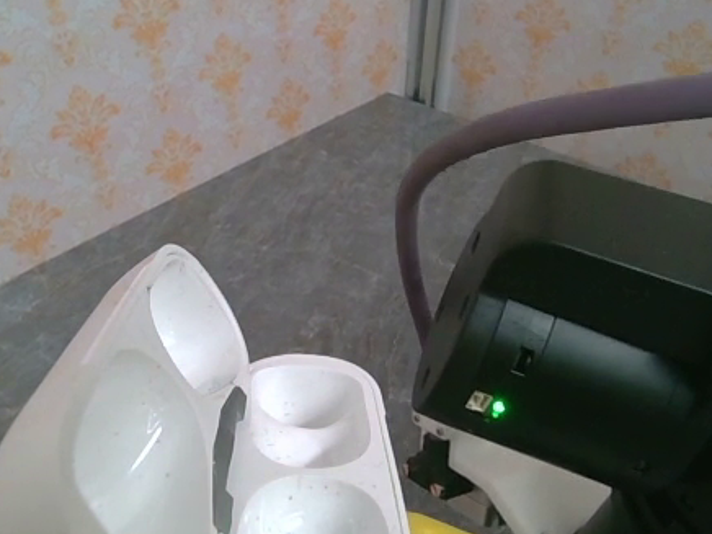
[INFO] point (275,306) z-depth: 47.1 cm
[INFO] point (351,182) z distance from camera: 61.0 cm
[INFO] d(point (206,149), point (554,329)): 50.4 cm
